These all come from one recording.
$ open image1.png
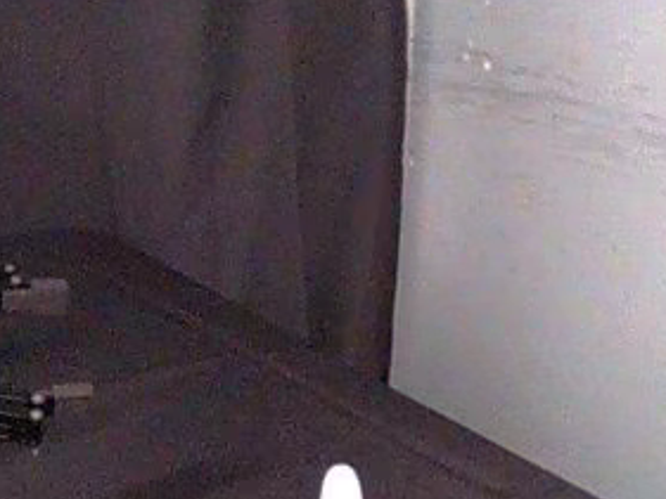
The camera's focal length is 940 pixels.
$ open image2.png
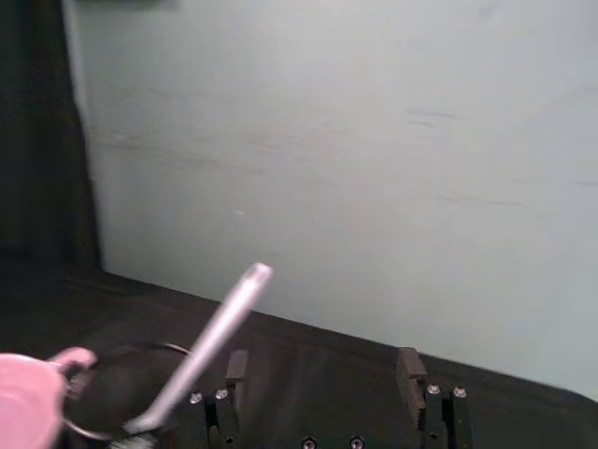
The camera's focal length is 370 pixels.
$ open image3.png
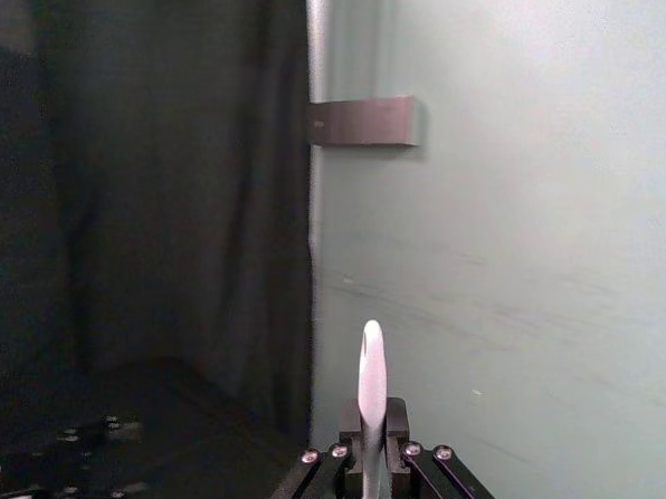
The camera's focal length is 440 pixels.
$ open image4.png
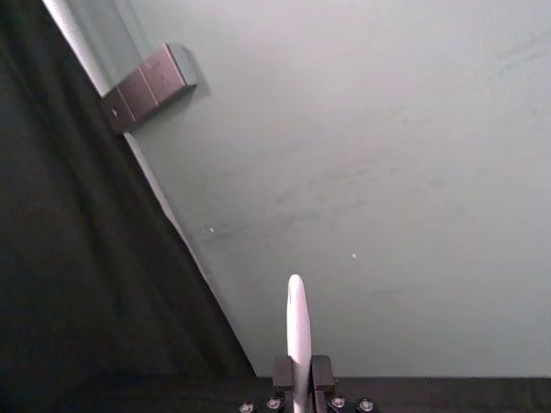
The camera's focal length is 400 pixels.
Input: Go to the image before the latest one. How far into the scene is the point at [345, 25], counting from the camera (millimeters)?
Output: 905
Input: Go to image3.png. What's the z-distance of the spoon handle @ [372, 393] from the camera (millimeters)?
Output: 148
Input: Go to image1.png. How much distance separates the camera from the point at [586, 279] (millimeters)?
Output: 897
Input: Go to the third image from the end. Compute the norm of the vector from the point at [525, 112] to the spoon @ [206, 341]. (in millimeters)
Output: 642
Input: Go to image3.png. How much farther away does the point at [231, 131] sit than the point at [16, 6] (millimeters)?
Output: 229
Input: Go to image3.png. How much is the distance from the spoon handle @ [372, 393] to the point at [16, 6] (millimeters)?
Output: 870
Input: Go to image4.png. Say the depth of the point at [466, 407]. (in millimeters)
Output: 372
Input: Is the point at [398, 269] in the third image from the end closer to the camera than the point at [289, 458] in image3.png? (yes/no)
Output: No.
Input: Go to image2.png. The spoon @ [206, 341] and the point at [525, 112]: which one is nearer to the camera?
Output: spoon @ [206, 341]
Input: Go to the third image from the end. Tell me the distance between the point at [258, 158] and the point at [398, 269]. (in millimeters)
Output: 380
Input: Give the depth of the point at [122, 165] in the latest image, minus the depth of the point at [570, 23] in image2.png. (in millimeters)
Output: 384
